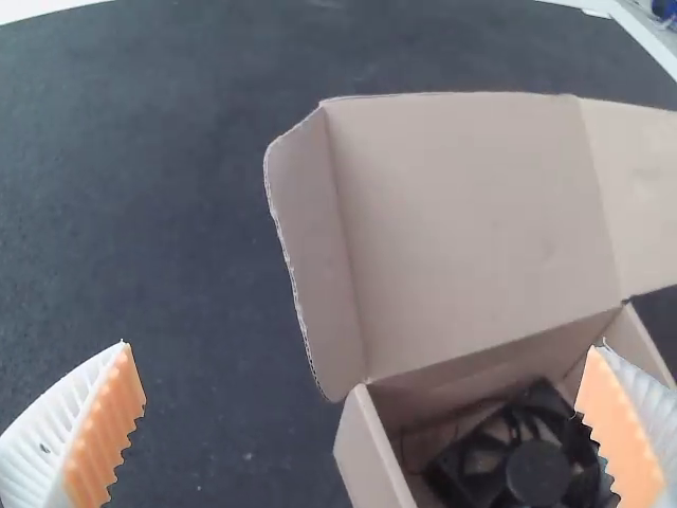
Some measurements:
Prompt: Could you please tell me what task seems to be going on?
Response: Possibly packing or unpacking a box

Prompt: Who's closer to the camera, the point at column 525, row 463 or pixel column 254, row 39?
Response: the point at column 525, row 463

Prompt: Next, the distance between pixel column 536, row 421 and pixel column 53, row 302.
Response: 0.329 m

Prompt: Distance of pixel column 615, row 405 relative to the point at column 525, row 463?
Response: 0.183 m

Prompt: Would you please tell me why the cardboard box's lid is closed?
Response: The lid is actually open.

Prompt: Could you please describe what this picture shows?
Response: An open cardboard box with a black object inside sits on a dark surface, with the gripper's white and orange ridged fingers visible at the lower left and right.

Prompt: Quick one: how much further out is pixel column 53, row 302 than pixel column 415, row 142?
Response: 0.076 m

